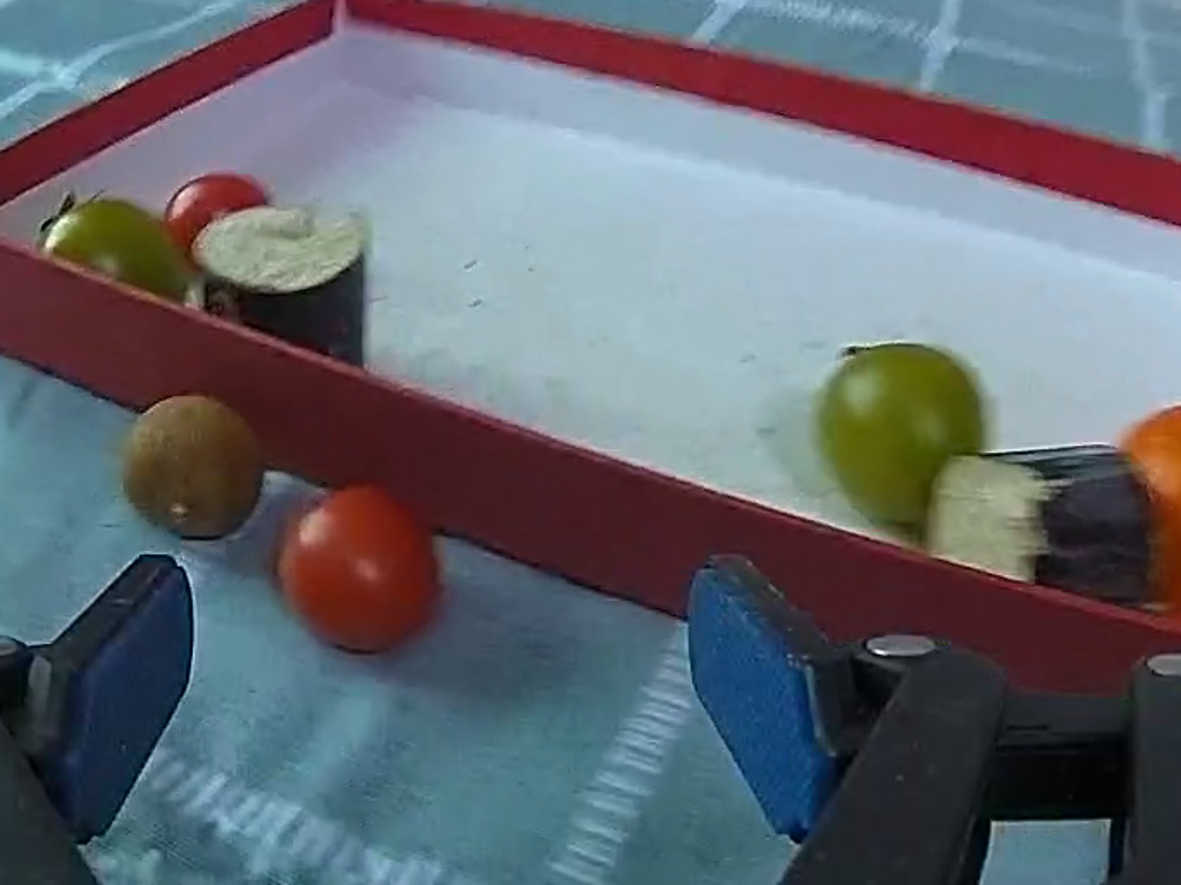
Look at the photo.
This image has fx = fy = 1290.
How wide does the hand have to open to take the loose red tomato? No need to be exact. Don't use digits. One inch
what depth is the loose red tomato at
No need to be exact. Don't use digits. Eight inches
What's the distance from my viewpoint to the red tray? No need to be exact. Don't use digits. Nine inches
